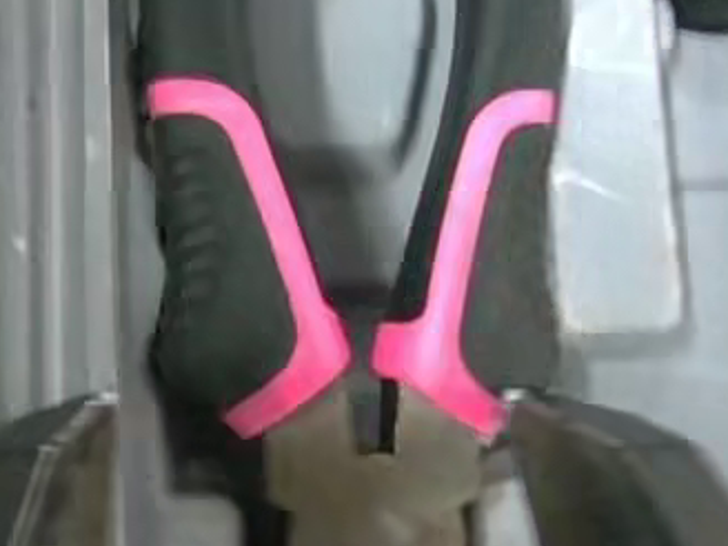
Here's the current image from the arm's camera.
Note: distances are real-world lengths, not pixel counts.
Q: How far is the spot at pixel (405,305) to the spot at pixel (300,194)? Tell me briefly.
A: Roughly 22 millimetres.
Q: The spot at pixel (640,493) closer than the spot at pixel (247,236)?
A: Yes.
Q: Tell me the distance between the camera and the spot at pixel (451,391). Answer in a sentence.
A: That's 109 millimetres.
